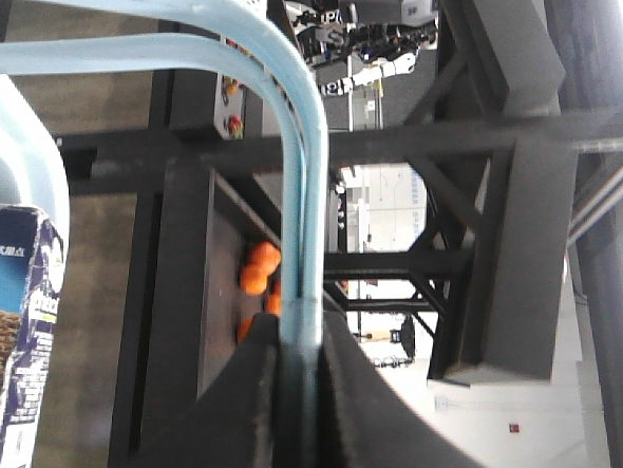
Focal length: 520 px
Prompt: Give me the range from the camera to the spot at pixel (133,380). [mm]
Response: 996

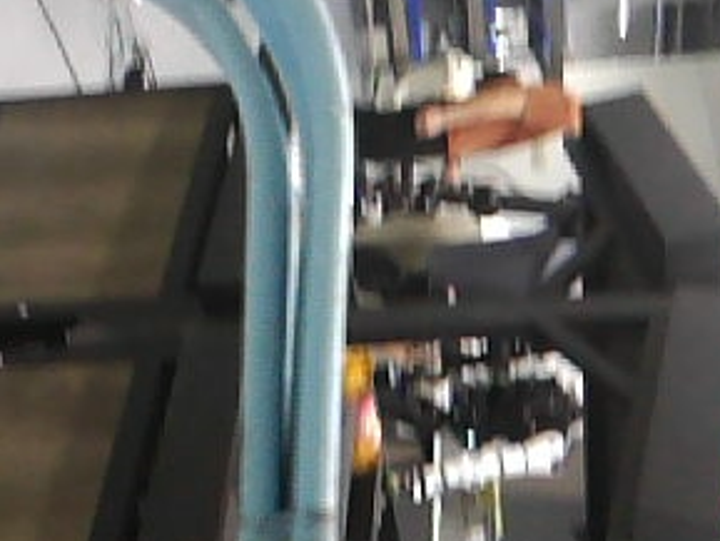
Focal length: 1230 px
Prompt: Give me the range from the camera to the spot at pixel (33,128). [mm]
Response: 2356

